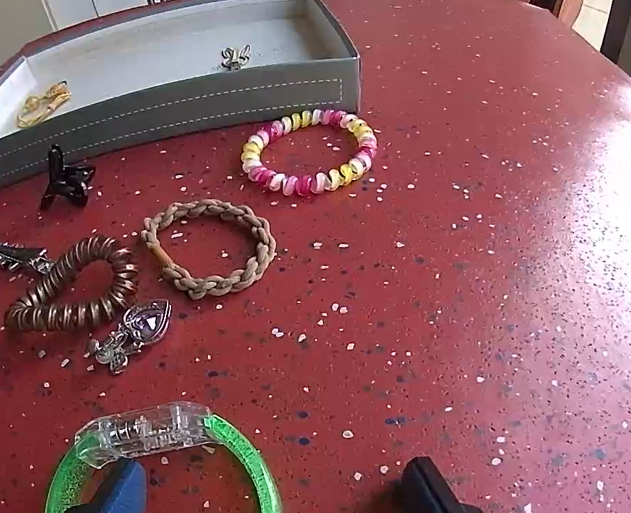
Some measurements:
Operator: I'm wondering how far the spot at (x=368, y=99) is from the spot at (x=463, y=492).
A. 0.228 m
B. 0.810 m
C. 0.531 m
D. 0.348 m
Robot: A
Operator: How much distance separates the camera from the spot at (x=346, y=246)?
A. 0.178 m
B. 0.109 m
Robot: A
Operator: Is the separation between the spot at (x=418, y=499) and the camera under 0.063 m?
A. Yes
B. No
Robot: B
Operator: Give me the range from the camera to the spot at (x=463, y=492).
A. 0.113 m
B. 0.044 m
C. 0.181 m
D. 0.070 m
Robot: A
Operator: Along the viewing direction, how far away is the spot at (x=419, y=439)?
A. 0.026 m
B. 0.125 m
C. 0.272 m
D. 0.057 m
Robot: B
